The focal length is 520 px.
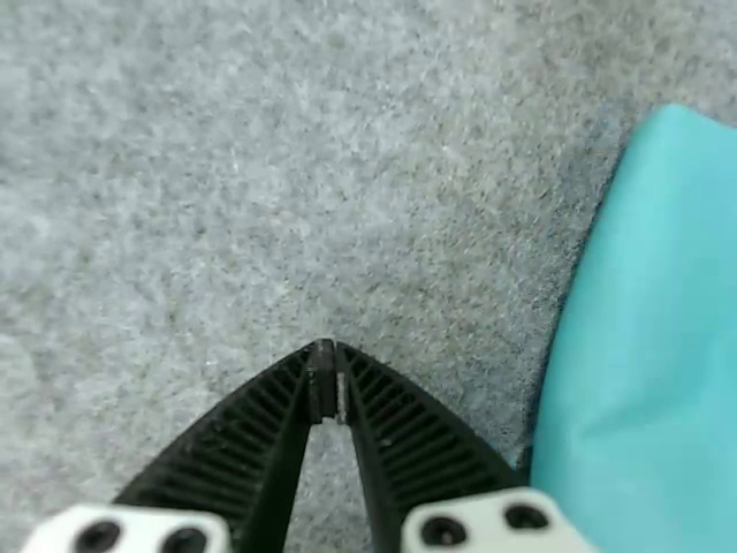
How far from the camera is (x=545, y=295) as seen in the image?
13.9 centimetres

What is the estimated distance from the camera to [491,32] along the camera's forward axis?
125mm

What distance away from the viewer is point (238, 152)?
0.394ft

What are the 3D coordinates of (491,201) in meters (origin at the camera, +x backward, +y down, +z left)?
(-0.132, -0.018, -0.034)

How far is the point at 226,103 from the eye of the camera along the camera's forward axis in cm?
11.8

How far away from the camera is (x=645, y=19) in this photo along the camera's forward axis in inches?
5.16

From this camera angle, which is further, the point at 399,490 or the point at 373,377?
the point at 373,377

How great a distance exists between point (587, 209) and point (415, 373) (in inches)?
2.46

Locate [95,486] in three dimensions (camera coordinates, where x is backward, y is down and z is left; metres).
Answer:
(-0.127, 0.052, 0.063)

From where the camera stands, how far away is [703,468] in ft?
0.472

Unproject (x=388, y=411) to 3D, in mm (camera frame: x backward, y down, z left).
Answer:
(-100, 27, -6)

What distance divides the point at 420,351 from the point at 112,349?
75 mm

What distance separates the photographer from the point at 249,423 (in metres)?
0.096

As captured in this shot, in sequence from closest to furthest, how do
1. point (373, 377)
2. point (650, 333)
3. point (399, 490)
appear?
point (399, 490) → point (373, 377) → point (650, 333)

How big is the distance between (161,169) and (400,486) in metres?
0.084

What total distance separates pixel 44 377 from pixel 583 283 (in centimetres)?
13.3

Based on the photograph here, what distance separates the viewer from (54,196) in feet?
0.378

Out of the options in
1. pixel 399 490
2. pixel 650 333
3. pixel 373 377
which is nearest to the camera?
pixel 399 490

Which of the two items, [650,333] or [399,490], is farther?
[650,333]

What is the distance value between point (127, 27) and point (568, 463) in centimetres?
14.7

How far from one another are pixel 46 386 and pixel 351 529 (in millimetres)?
84

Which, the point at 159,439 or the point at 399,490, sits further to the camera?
the point at 159,439

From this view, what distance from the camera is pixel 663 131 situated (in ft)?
0.437
